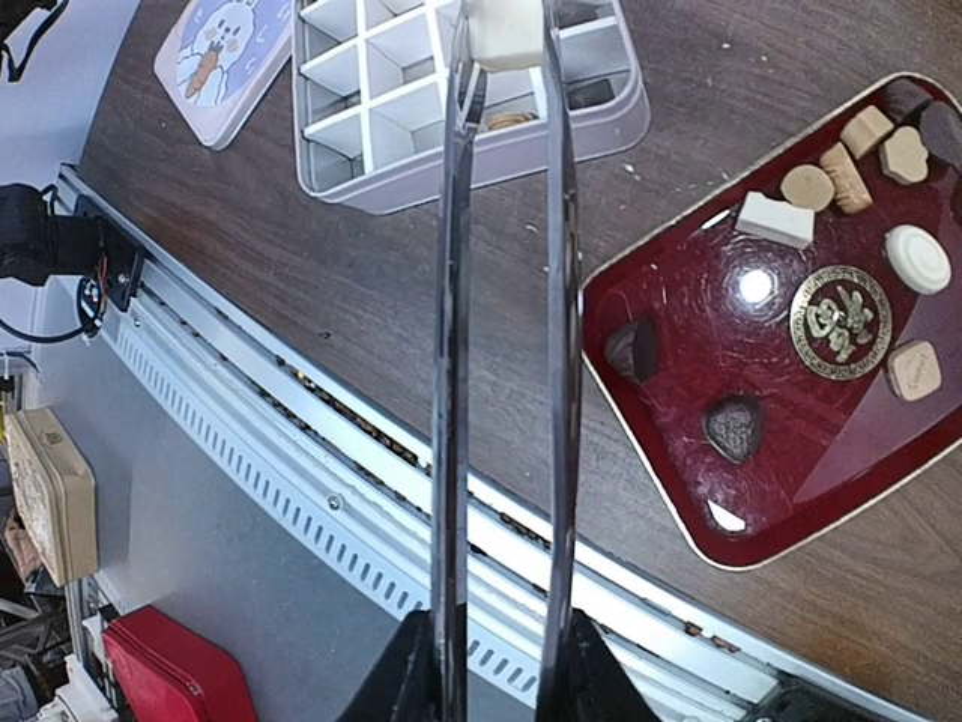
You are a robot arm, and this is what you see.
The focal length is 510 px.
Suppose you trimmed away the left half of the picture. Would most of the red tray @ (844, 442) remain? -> Yes.
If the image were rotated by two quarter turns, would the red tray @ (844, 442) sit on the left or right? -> Left.
